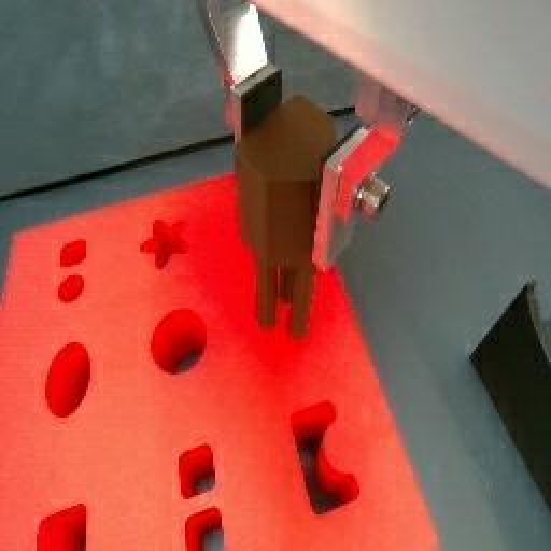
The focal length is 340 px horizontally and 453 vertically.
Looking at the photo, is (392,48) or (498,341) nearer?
(392,48)

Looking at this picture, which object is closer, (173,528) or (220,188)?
(173,528)

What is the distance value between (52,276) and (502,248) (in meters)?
0.37

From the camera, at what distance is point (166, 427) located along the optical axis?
19.0 cm

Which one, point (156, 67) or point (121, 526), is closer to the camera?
point (121, 526)

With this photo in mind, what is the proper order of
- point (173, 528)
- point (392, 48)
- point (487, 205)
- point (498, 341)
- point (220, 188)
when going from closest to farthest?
1. point (392, 48)
2. point (173, 528)
3. point (498, 341)
4. point (220, 188)
5. point (487, 205)

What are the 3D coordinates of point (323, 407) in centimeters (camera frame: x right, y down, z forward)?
(3.2, 5.8, 19.9)

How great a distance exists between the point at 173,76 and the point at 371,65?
33.2cm

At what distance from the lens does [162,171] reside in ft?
1.18

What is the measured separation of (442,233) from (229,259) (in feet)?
0.67

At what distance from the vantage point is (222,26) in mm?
120

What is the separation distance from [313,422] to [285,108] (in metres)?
0.14

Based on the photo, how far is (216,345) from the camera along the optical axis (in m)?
0.21

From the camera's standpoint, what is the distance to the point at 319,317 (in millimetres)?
220

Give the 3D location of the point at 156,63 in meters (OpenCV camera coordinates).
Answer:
(-0.118, -0.168, 0.348)

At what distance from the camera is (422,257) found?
30.2 cm

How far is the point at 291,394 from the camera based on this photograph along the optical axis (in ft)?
0.65

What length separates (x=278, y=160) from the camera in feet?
0.42

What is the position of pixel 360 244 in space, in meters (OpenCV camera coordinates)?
(0.084, -0.023, 0.309)

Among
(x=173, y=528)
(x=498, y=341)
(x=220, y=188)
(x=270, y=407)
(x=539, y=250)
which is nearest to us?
(x=173, y=528)

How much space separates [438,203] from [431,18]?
0.30m

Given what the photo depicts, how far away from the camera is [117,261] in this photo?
0.799 ft

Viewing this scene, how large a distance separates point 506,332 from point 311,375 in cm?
13.3
